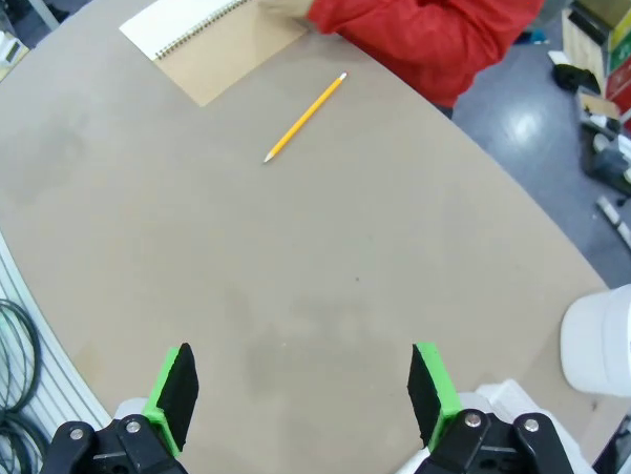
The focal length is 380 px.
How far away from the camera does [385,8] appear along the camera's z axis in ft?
1.500

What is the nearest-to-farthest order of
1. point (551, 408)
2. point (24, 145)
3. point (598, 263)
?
1. point (551, 408)
2. point (24, 145)
3. point (598, 263)

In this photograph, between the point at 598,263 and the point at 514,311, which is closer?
the point at 514,311

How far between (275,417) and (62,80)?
63.9cm

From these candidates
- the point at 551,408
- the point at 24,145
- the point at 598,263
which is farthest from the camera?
the point at 598,263

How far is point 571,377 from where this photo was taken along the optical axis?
15.31 inches

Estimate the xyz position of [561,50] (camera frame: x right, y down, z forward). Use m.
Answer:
(1.409, -1.073, 1.673)

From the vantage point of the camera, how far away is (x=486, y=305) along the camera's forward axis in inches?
17.00

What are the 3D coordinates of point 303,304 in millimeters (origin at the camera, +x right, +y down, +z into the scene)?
(-13, 77, 432)

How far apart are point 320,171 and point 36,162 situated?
452 mm

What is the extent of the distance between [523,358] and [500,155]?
129.5cm

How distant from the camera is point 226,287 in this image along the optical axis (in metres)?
0.436

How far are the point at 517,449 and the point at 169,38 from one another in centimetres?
66.5

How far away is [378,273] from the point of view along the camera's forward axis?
44.2 cm

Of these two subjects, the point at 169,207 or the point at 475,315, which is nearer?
the point at 475,315

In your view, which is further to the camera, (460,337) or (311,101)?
(311,101)

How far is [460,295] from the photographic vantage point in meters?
0.435

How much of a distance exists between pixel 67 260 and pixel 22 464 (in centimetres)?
45.2

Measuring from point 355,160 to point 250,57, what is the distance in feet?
0.758

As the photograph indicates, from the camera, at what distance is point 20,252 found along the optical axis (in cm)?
44.4

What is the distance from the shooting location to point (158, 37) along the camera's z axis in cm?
53.8

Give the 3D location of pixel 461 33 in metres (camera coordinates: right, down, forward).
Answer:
(0.217, -0.303, 0.480)

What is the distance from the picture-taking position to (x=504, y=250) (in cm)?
45.0
